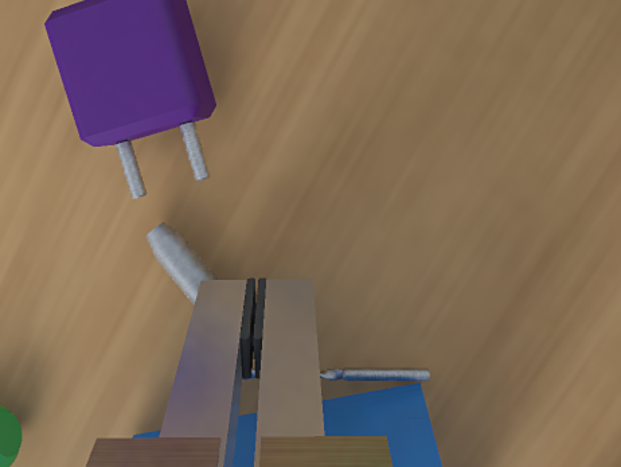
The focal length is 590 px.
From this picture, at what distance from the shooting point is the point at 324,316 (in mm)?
176

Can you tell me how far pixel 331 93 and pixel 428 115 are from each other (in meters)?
0.028

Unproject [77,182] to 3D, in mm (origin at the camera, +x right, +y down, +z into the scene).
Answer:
(-71, -15, 174)

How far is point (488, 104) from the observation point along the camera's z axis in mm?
162

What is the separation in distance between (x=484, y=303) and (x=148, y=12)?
0.396 ft

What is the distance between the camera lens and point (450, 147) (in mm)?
164

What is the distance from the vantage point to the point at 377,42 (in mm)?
160

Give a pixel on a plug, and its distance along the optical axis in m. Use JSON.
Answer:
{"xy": [179, 260], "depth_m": 0.166}

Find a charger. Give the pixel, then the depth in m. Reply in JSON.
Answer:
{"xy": [133, 72], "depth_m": 0.144}

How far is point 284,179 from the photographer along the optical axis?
0.169 metres

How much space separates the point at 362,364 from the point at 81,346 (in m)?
0.088

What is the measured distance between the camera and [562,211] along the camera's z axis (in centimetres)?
16.6

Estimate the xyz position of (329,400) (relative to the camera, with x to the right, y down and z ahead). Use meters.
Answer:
(0.006, 0.050, 0.180)

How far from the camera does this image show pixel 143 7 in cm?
14.1

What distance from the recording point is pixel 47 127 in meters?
0.171
